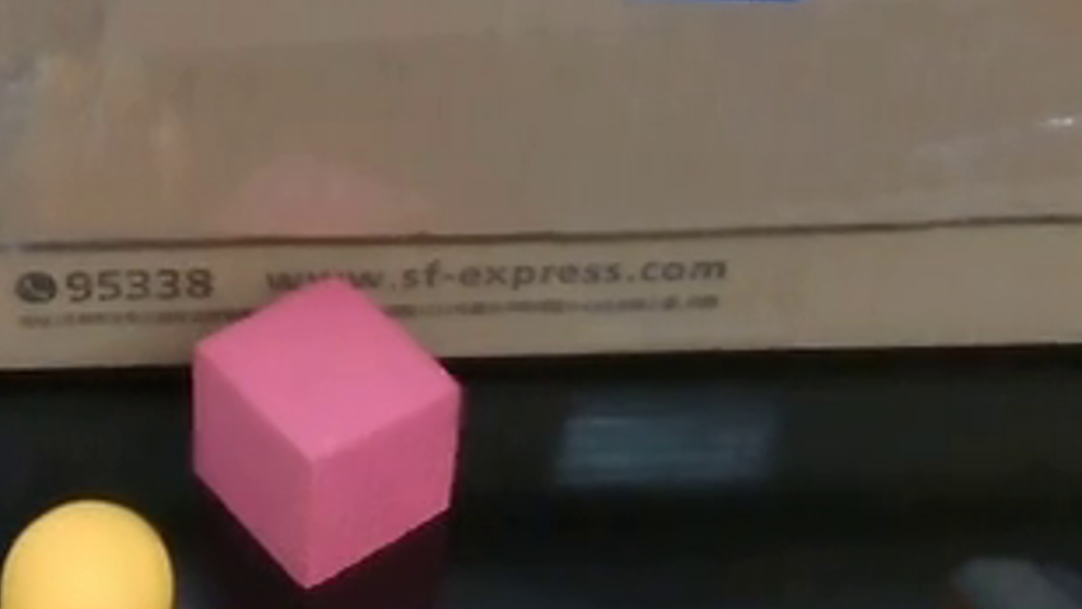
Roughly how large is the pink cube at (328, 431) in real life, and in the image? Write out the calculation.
Real size ≈ 5.0 cm
Opposite edges: (260, 310), (392, 545)
Size in pixels = sqrt((392 - 260)^2 + (545 - 310)^2) = 270 px
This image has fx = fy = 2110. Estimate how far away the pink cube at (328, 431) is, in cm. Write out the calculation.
Distance = focal length * real size / size in pixels = 2110 * 5.0 / 270 = 39.1 cm
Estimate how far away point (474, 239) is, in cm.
41.1
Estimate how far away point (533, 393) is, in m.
0.431
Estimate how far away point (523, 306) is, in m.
0.424
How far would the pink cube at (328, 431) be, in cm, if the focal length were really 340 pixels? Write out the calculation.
Distance = focal length * real size / size in pixels = 340 * 5.0 / 270 = 6.3 cm
